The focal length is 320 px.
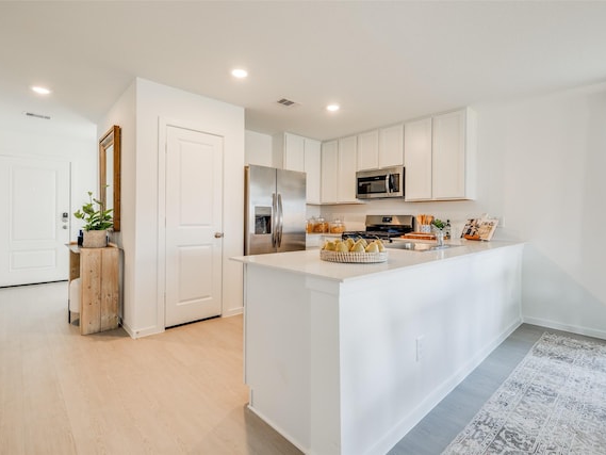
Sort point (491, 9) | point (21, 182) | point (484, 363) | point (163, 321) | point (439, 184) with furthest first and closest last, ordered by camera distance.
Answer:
point (21, 182), point (439, 184), point (163, 321), point (484, 363), point (491, 9)

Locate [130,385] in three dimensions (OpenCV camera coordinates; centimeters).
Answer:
(-114, 104, 207)

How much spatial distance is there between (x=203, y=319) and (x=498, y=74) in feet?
12.1

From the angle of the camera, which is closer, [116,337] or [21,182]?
[116,337]

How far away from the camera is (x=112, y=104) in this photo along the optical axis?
3.63 metres

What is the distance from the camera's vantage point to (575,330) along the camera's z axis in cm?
327

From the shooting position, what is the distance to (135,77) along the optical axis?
114 inches

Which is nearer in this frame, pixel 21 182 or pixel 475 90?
pixel 475 90

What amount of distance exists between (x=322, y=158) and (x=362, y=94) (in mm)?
1983

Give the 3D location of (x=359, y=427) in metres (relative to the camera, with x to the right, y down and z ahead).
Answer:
(0.24, 0.87, 1.39)

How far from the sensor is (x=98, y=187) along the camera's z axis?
443cm

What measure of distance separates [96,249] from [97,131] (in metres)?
2.41

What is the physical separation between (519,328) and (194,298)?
339 centimetres

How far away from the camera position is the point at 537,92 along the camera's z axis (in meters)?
3.25

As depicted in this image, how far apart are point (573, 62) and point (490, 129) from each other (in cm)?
113

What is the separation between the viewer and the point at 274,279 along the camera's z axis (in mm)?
1657

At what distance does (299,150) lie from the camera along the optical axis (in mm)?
4895

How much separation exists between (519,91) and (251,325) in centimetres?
340

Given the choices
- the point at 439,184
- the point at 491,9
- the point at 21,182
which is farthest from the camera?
the point at 21,182

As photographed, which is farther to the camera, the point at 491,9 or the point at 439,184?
the point at 439,184

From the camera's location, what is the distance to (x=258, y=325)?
1.77m

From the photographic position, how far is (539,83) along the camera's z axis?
10.0 feet

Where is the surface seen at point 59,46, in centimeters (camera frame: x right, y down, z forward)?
(-186, -138, 237)
